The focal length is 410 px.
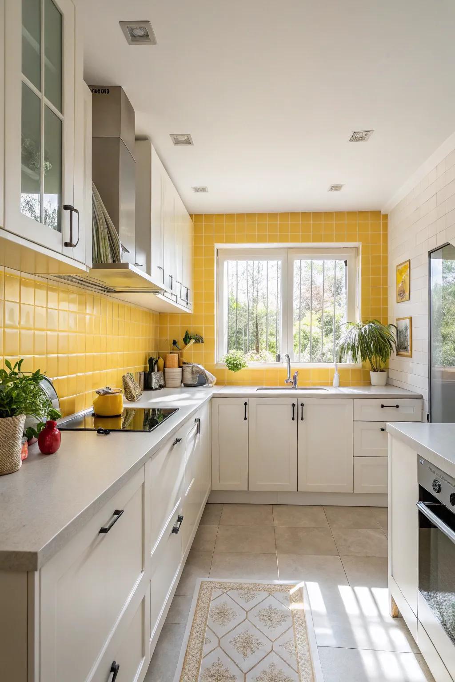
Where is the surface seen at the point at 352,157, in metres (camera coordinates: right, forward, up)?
(0.83, 2.73, 1.22)

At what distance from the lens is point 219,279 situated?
160 inches

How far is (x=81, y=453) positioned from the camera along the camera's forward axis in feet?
4.37

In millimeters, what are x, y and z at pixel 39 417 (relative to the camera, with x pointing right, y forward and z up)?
(-590, 1291, -240)

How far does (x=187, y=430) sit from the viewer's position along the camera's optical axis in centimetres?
221

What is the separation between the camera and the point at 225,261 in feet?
13.4

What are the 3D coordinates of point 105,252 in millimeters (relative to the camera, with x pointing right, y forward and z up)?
(-516, 1731, 372)

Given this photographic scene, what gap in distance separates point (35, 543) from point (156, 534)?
0.90m

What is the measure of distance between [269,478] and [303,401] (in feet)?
2.21

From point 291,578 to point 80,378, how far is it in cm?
155

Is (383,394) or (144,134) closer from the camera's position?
(144,134)

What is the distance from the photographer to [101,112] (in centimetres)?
192

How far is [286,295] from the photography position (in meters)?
3.99

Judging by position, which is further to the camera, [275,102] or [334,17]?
[275,102]

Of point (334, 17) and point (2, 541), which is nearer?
point (2, 541)

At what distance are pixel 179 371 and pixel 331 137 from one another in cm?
212

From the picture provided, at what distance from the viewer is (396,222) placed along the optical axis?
359 cm

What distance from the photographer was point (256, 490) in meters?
3.28

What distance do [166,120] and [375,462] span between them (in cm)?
281

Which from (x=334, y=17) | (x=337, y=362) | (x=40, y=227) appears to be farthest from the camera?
(x=337, y=362)

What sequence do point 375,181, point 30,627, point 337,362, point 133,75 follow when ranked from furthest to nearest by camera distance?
point 337,362 > point 375,181 > point 133,75 > point 30,627

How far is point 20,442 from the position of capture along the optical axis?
3.76 feet

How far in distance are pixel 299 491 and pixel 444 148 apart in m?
2.63
